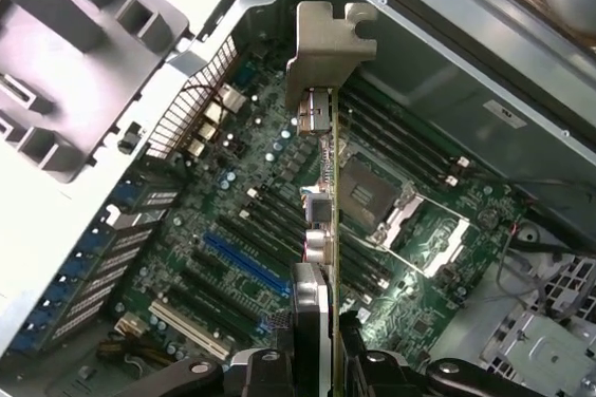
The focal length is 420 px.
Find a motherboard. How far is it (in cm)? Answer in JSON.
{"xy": [424, 227], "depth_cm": 40.0}
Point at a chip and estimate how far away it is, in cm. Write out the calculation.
Location: (368, 195)
Edge pixels: (348, 215), (376, 176)
Apparent size = sqrt((376 - 348)^2 + (215 - 176)^2) = 48 px
Real size: about 4.6 cm
Distance from the camera = focal length * real size / apparent size = 420 * 4.6 / 48 = 40.2 cm
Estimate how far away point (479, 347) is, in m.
0.419
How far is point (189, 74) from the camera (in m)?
0.250
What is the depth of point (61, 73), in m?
0.407
